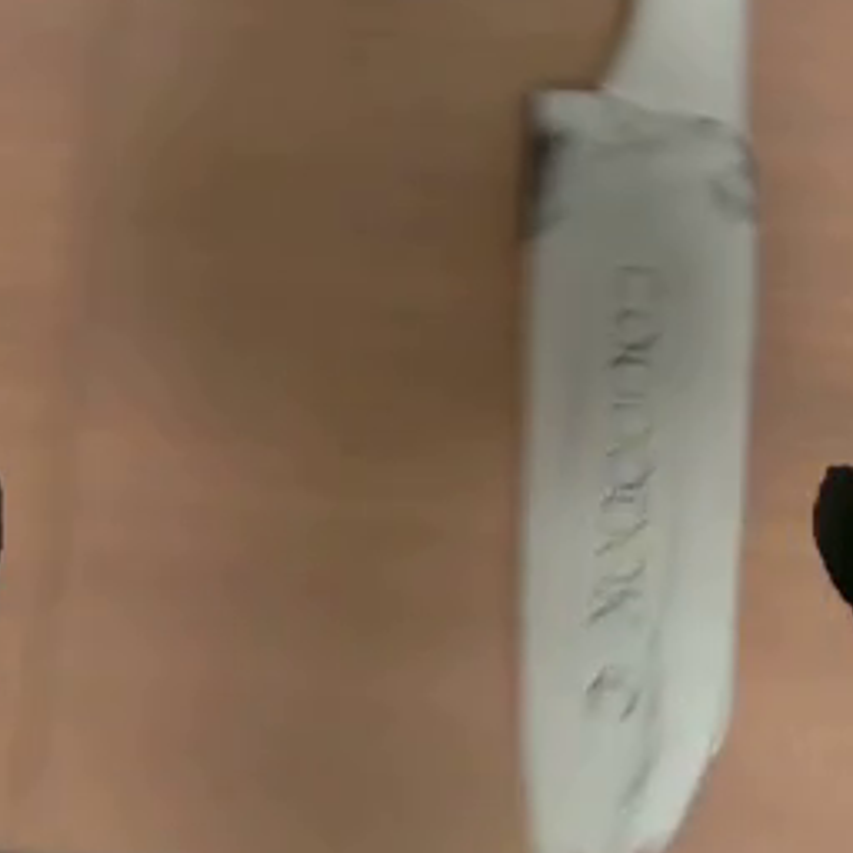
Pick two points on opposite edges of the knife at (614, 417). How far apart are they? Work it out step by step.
Real size ≈ 4.7 cm
Opposite edges: (529, 416), (752, 419)
Size in pixels = √((752 - 529)² + (419 - 416)²) = 223 px
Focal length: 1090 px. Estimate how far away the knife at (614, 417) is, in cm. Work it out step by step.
Distance = focal length × real size / size in pixels = 1090 × 4.7 / 223 = 23.0 cm
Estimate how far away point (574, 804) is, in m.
0.207
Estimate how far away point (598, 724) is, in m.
0.207
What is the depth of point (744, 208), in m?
0.222
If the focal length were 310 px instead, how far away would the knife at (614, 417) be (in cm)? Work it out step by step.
Distance = focal length × real size / size in pixels = 310 × 4.7 / 223 = 6.5 cm
